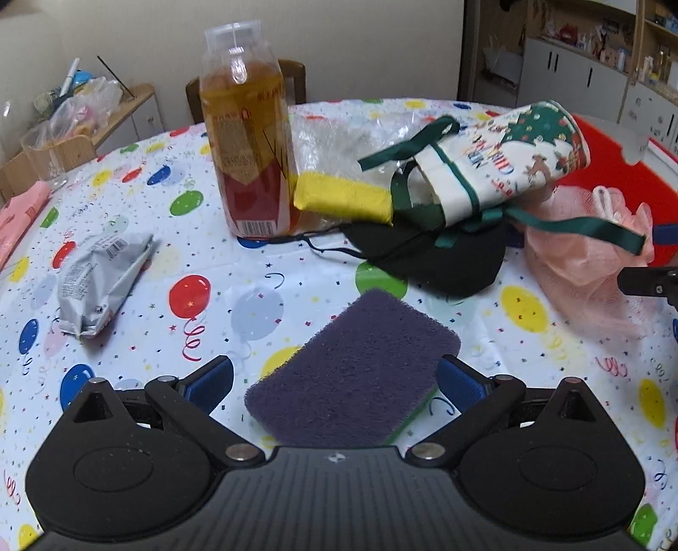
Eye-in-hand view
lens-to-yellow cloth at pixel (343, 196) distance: 265 mm.
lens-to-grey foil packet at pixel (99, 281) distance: 215 mm.
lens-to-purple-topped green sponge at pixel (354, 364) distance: 162 mm.
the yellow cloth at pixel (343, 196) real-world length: 88 mm.
